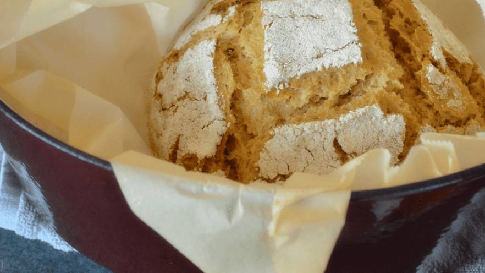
[request] what is distance of the boule bread to the camera
Measure in meters. Number only.
[reply] 0.443
